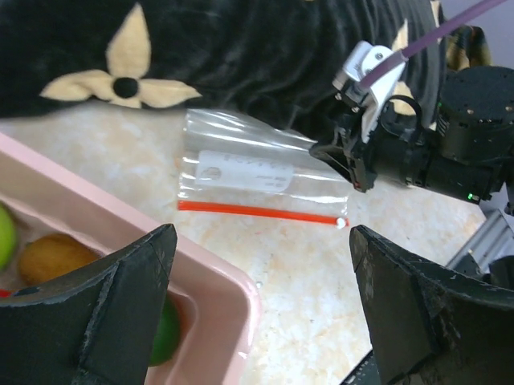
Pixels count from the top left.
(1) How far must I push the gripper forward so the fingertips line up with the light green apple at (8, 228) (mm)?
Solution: The approach depth from the fingertips to the light green apple at (8, 228) is about 61 millimeters.
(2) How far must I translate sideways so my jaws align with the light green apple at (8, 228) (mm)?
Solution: The side offset from the fingertips to the light green apple at (8, 228) works out to 214 millimeters to the left.
